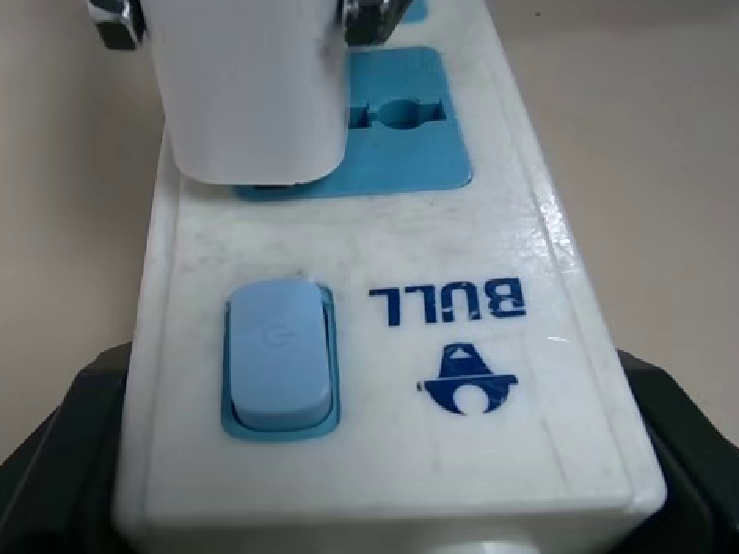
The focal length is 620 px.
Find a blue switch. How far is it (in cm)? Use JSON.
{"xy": [278, 352], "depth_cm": 6.9}
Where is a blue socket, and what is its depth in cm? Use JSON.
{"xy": [397, 142], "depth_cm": 8.8}
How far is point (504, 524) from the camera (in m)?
0.064
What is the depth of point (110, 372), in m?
0.079
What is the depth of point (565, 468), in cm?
6.4
